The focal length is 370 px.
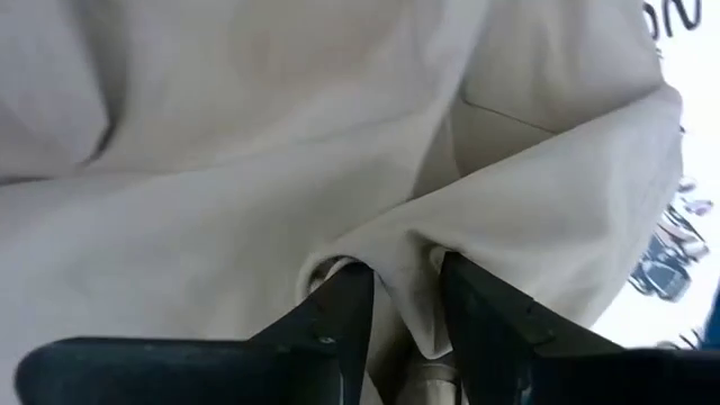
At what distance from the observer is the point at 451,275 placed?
9.3 cm

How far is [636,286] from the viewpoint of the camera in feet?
0.889

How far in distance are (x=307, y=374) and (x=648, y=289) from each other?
320mm

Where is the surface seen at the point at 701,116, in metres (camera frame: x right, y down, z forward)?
(0.255, -0.068, 0.272)

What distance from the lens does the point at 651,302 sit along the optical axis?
10.58 inches

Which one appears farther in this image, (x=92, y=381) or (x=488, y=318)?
(x=488, y=318)

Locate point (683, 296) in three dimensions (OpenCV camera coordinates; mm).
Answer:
(240, 67, 270)

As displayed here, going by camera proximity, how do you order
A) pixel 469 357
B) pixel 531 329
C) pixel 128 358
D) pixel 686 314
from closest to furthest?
1. pixel 128 358
2. pixel 531 329
3. pixel 469 357
4. pixel 686 314

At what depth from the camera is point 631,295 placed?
27.0cm

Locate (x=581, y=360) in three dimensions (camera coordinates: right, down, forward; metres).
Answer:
(0.027, 0.019, 0.045)

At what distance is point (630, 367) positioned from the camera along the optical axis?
3.7 cm

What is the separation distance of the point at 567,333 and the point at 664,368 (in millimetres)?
28

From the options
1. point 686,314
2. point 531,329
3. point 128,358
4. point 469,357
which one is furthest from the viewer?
point 686,314

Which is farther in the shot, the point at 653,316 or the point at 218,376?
the point at 653,316

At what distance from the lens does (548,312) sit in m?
0.069

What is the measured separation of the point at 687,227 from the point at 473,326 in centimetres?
30.1

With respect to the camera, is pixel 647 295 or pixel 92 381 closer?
pixel 92 381

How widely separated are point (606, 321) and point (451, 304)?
24.2 centimetres

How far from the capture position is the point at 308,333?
60 millimetres

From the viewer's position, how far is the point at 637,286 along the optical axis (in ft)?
0.888

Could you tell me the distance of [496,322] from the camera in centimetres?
6.8
